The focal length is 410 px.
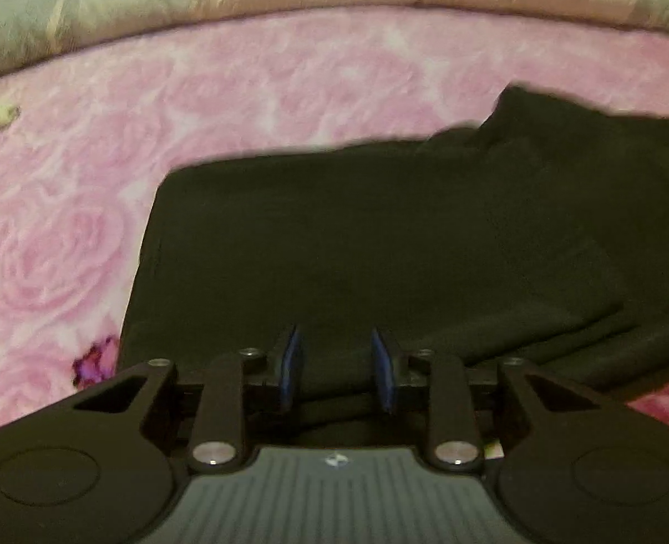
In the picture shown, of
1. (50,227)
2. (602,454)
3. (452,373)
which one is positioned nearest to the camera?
(602,454)

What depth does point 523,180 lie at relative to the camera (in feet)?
0.79

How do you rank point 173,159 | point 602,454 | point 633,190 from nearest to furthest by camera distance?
point 602,454 → point 633,190 → point 173,159

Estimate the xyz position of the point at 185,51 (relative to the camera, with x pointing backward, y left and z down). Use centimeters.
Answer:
(-48.7, 21.0, -30.1)

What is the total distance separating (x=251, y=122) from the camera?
1.164ft

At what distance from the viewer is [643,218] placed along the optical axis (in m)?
0.22

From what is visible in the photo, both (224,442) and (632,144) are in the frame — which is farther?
(632,144)

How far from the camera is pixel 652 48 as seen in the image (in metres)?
0.55

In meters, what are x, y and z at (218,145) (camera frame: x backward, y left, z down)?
(-0.332, 0.100, -0.107)

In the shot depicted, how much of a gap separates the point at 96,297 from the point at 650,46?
973mm

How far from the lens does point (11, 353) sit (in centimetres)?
19.1

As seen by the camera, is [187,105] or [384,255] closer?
[384,255]

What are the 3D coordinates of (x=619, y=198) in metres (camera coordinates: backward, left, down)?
(-0.230, -0.195, -0.045)

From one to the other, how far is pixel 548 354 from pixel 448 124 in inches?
9.35

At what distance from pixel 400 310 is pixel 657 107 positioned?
488 millimetres

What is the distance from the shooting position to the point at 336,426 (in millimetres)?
154

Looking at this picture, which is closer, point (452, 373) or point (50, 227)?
point (452, 373)

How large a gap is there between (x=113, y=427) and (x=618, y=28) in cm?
100.9

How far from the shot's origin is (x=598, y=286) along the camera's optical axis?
0.621 feet

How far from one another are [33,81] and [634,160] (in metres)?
0.80

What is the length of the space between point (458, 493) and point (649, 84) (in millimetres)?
665

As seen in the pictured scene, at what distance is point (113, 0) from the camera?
0.51m

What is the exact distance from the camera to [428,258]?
0.21 m
